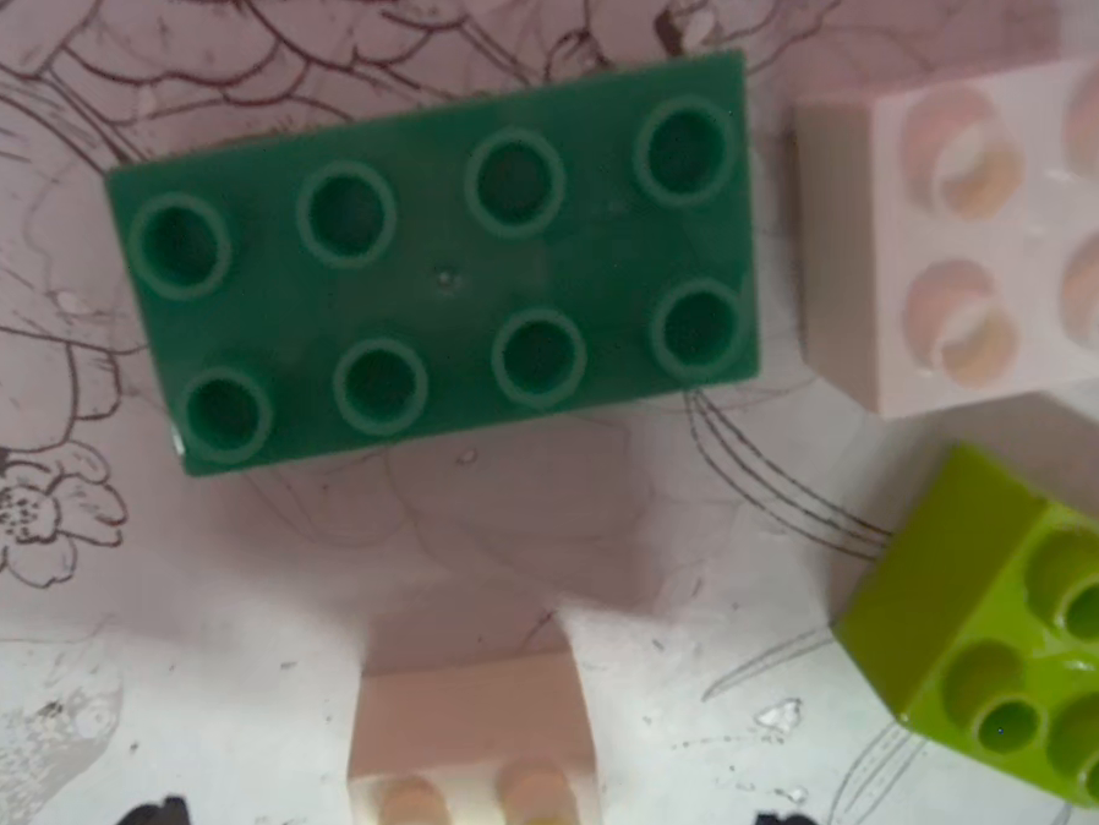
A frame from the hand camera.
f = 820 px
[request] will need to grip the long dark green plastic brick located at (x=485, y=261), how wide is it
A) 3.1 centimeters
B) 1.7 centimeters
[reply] A
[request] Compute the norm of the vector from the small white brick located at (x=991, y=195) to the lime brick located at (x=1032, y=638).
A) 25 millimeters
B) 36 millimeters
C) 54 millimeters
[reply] C
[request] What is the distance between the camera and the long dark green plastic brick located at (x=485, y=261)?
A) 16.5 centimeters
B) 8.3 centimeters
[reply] B
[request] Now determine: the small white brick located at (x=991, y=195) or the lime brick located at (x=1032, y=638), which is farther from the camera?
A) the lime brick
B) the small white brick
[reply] A
